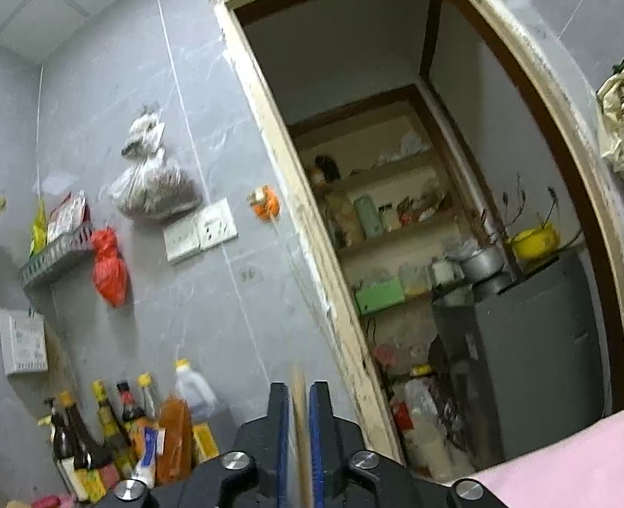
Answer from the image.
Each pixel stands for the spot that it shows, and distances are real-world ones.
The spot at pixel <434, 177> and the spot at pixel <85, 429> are 2120 mm apart.
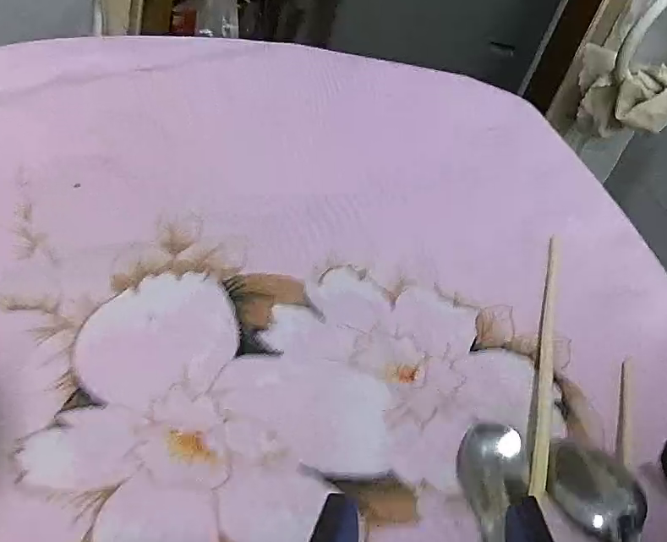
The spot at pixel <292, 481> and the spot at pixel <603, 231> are 236 mm apart.
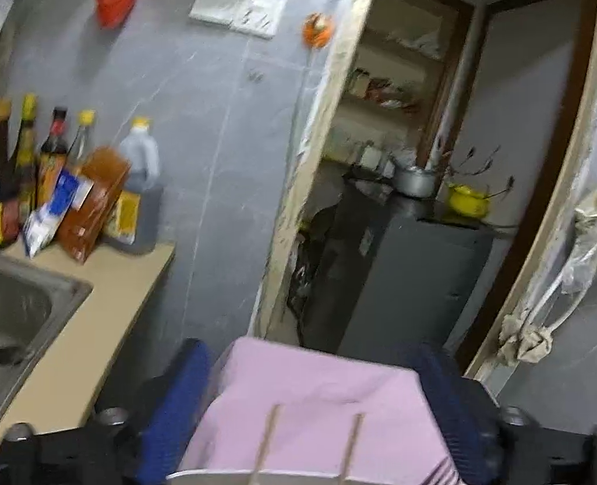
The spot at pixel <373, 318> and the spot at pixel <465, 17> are 1799 mm apart.
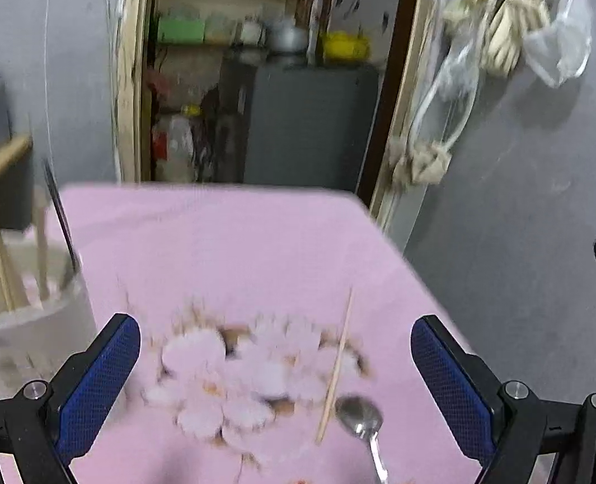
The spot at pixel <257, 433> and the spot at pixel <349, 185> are 1281 mm apart.
